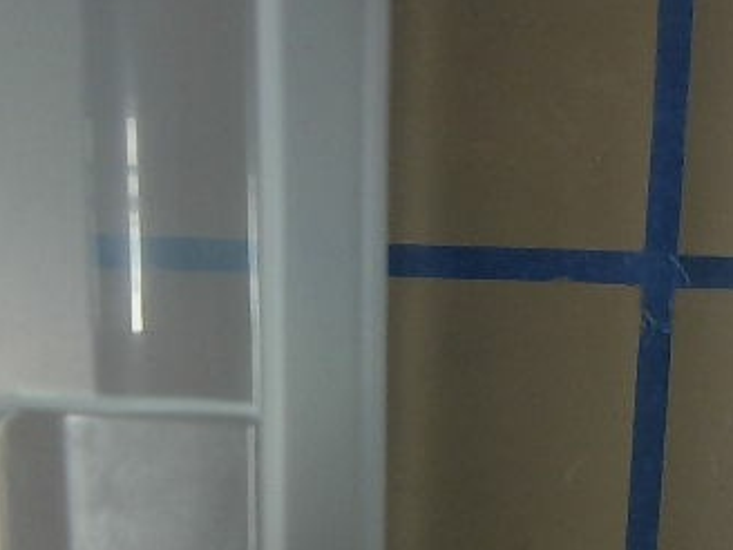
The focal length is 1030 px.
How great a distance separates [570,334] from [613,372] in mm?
18

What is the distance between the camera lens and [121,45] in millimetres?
307

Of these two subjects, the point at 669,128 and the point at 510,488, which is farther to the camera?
the point at 510,488

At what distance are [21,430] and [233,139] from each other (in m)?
0.109

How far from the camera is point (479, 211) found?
30.1 cm

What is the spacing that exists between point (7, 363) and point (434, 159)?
0.467ft

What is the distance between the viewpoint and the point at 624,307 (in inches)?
11.81

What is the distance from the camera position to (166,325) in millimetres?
320

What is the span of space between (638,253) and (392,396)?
0.086 m

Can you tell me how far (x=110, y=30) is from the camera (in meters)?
0.307

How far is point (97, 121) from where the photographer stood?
1.025 ft

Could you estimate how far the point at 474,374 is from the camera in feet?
1.019

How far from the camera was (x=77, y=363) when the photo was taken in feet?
1.066

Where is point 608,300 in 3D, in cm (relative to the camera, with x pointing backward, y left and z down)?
(-30.0, -7.2, 0.8)

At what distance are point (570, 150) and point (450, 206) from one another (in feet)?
0.127

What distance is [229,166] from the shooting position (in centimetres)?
30.9

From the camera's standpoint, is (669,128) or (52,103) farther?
(52,103)

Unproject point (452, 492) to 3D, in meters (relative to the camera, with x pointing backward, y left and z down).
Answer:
(-0.319, -0.027, 0.068)

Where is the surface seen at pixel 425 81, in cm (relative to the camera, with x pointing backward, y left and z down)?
(-29.7, -1.7, -5.5)
